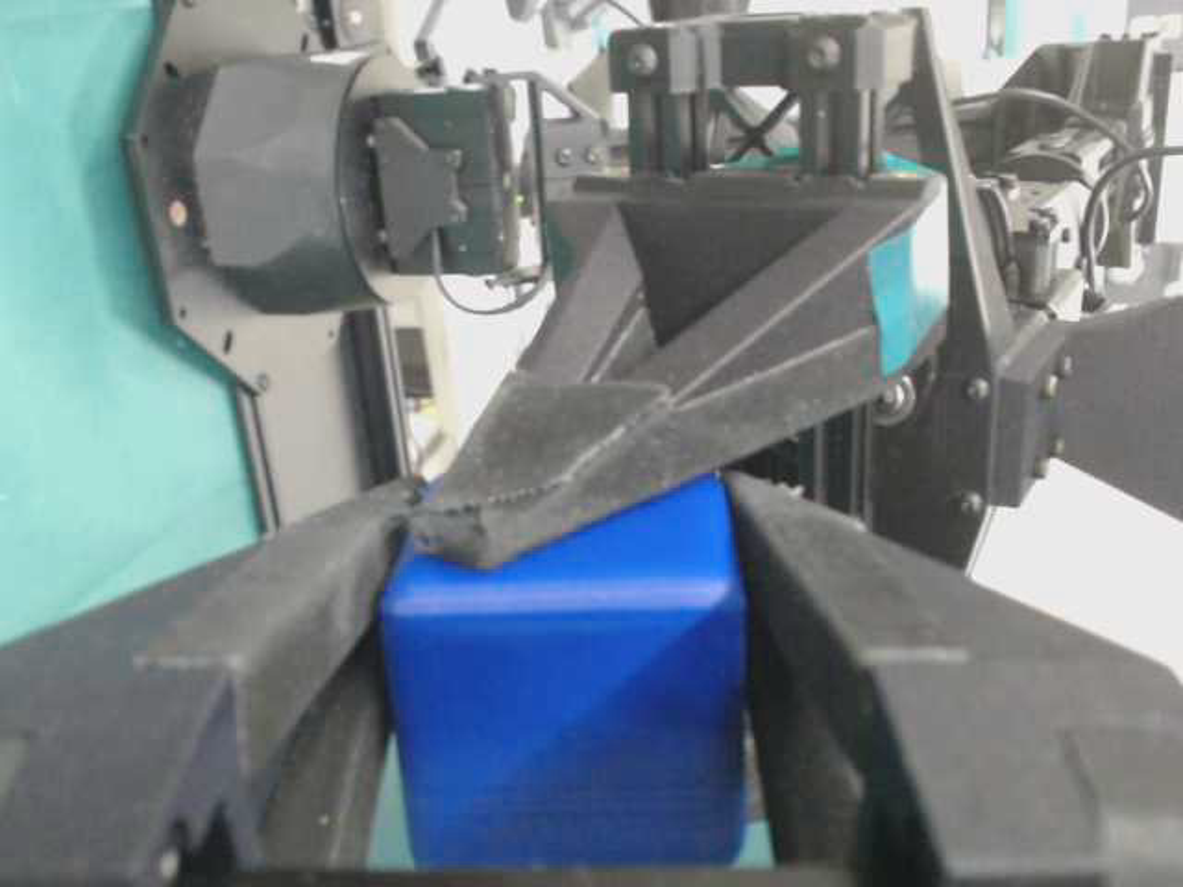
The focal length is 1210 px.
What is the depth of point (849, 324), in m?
0.17
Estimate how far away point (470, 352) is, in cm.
90.0
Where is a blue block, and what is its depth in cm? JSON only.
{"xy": [564, 710], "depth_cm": 12.4}
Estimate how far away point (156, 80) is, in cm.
49.6
